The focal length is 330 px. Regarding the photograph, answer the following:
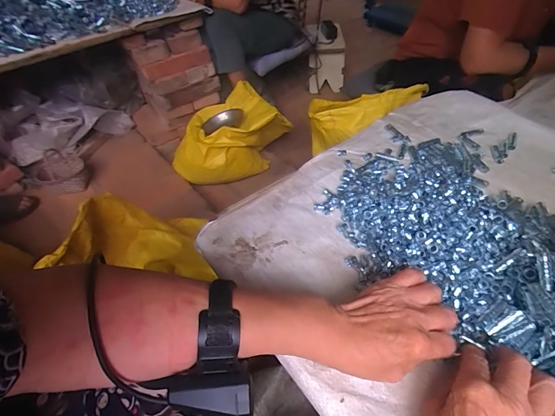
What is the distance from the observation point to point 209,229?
0.454 m

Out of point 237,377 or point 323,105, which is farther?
point 323,105

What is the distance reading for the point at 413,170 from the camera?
0.529 m

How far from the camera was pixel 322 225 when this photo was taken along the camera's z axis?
0.466m

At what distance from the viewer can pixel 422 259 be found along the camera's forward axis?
1.294 ft

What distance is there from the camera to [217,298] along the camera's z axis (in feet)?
0.961

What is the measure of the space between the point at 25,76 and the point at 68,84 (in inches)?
5.64

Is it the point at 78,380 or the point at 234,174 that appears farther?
the point at 234,174

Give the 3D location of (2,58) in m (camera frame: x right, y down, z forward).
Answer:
(-0.773, -0.421, 0.912)

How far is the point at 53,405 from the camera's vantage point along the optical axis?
295 millimetres

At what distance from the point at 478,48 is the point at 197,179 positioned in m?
0.955

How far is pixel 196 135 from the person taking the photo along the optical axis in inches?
46.86

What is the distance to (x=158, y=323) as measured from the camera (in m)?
0.272

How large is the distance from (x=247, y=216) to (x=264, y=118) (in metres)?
0.745

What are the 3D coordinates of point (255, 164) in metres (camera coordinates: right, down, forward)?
(-0.085, -0.167, 1.244)

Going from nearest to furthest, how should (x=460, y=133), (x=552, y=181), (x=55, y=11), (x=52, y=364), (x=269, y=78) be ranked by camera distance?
(x=52, y=364)
(x=552, y=181)
(x=460, y=133)
(x=55, y=11)
(x=269, y=78)

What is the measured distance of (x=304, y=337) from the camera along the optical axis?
0.290m

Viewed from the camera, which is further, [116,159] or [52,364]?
[116,159]

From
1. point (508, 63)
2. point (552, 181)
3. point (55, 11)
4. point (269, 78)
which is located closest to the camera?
point (552, 181)

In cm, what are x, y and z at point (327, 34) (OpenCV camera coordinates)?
(27.1, -95.2, 178.7)

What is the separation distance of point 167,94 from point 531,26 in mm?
1179

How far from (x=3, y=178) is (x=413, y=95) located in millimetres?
1377

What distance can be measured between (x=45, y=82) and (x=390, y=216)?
58.73 inches
